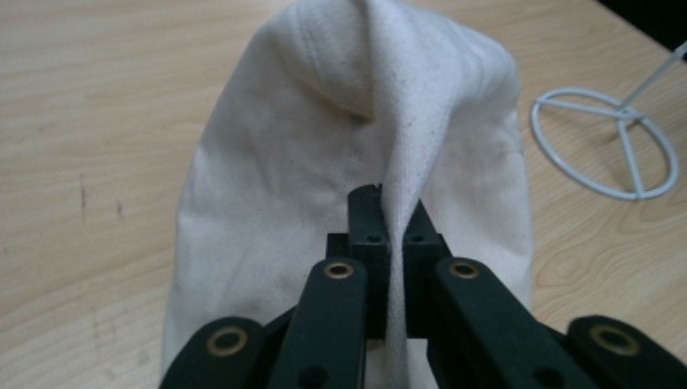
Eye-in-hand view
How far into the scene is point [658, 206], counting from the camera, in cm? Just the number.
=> 30.0
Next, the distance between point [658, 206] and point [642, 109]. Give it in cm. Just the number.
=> 13.4
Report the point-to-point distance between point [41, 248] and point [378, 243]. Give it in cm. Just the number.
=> 23.7
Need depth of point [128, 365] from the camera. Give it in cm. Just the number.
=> 18.7
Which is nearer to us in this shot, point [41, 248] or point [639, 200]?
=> point [41, 248]
